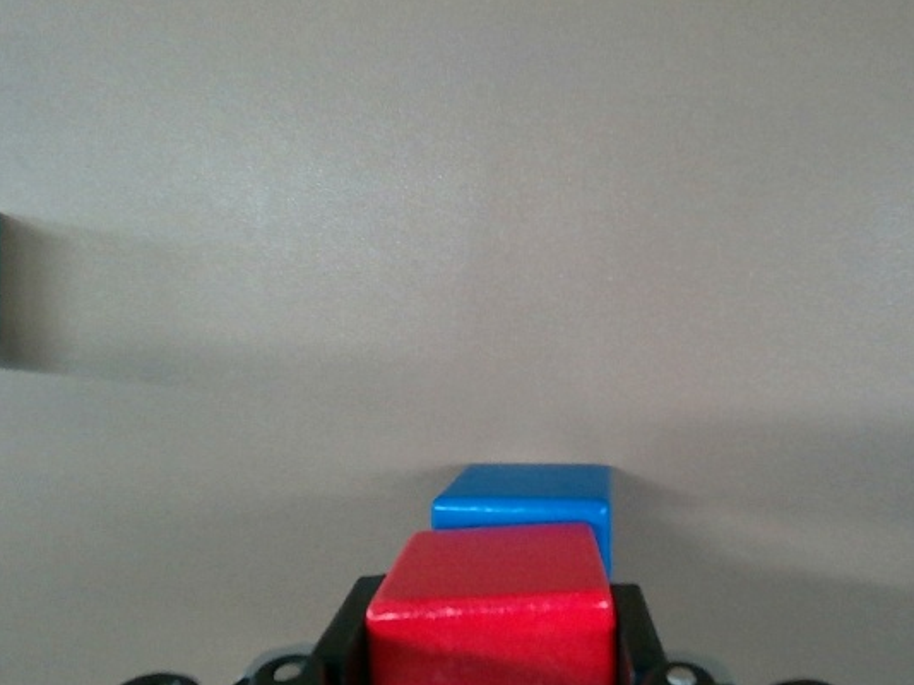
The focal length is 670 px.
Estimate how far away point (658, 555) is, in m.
0.228
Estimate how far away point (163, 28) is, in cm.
23.1
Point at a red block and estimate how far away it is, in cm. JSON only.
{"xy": [493, 622], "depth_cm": 12.9}
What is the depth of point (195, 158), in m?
0.234
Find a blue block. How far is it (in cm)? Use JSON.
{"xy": [488, 494], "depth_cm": 19.0}
